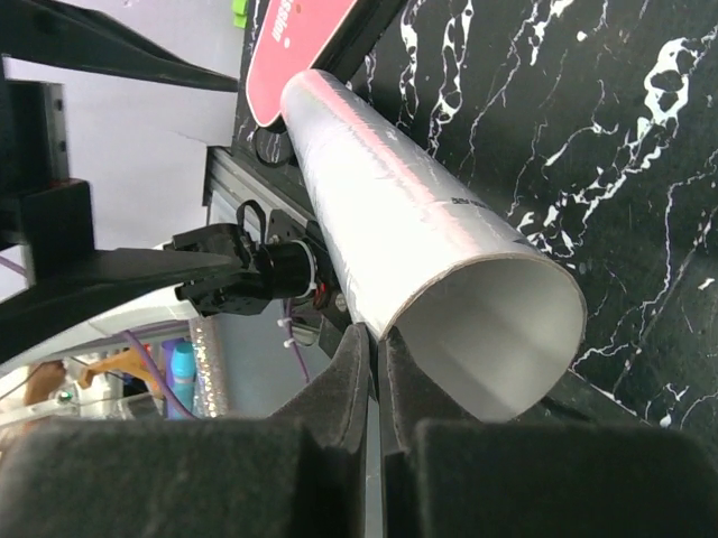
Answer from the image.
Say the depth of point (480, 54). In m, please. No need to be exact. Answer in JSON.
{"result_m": 0.35}
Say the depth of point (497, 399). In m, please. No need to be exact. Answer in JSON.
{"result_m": 0.17}
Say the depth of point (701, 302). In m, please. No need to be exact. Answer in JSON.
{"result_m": 0.25}
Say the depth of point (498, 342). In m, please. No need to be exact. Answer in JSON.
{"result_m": 0.18}
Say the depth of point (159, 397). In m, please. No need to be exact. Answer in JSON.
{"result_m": 1.00}
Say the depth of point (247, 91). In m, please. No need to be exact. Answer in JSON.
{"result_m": 0.60}
